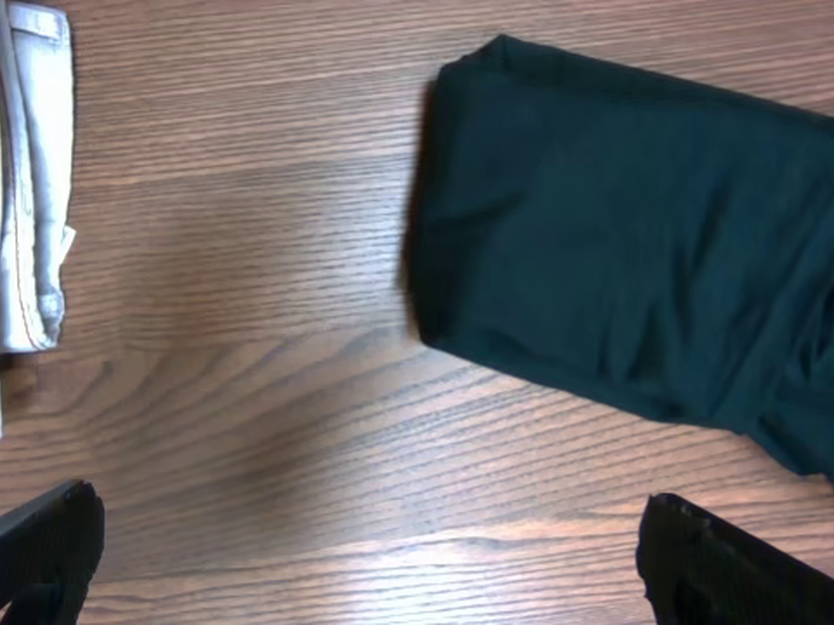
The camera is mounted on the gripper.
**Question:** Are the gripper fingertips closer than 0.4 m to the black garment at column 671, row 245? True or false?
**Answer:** true

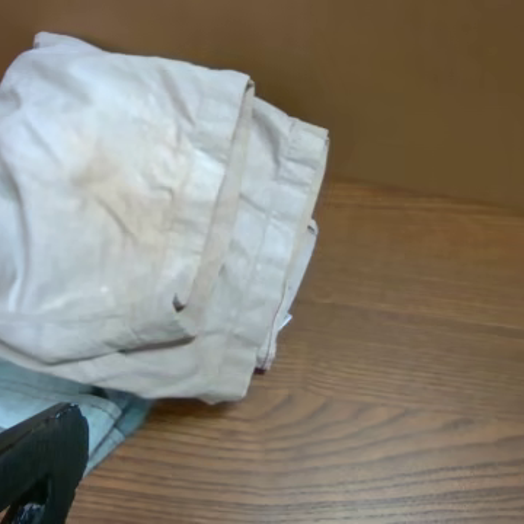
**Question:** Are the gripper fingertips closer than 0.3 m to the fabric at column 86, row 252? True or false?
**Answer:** true

